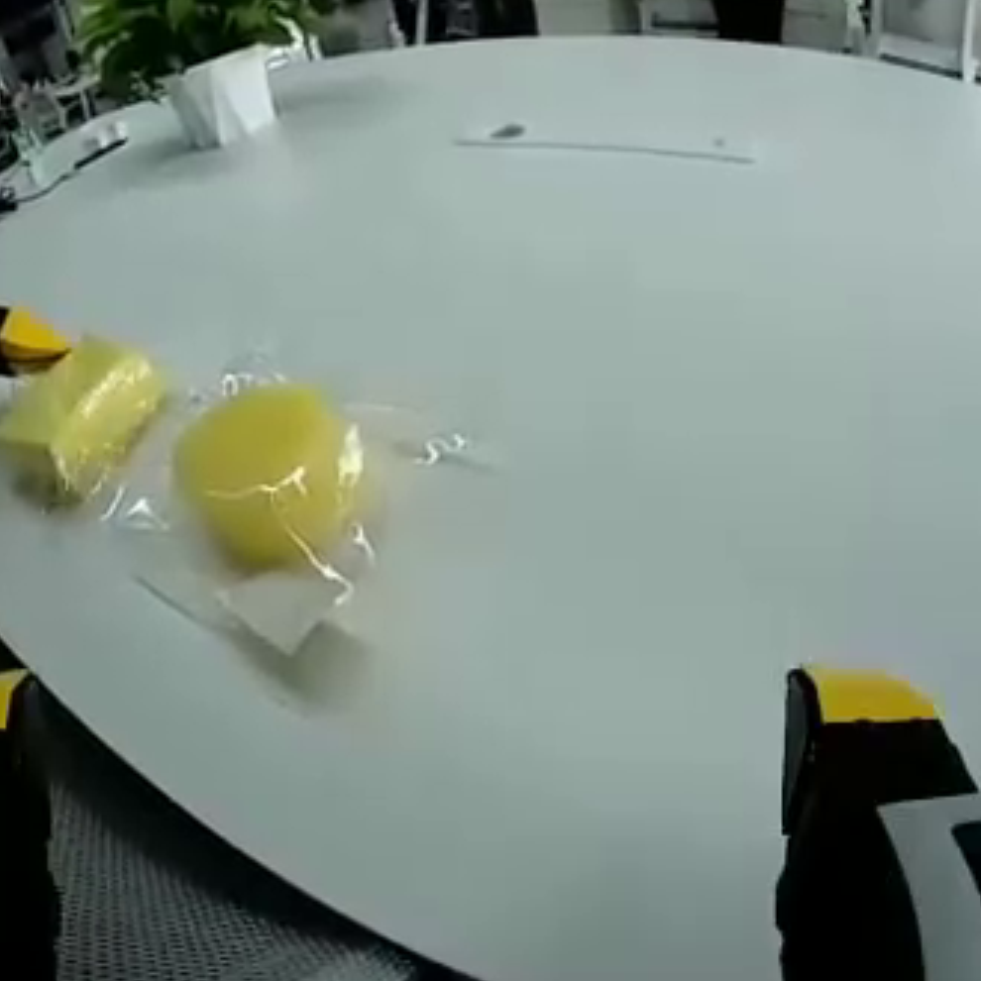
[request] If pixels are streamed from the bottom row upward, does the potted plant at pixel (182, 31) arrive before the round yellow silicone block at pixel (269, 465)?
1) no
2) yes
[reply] 1
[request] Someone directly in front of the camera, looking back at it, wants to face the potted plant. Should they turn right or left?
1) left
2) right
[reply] 2
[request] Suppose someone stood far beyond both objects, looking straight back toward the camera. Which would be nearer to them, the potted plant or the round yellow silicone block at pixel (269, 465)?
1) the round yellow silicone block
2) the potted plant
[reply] 2
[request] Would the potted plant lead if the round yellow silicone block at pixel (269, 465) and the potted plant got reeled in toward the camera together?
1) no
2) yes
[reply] 1
